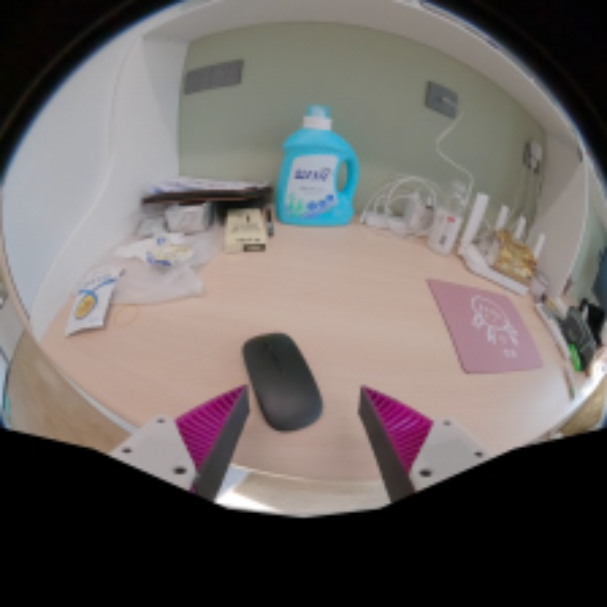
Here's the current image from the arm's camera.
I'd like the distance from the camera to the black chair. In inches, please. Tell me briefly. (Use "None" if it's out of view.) None
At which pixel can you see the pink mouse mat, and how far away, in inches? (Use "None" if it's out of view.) (486,321), 13.0 in
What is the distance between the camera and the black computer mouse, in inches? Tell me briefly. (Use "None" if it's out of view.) It's about 8.0 in away.
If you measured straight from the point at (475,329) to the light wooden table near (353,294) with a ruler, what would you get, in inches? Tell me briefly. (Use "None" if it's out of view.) approx 8.6 in
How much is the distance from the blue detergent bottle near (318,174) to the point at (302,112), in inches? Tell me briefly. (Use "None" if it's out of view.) About 8.1 in.
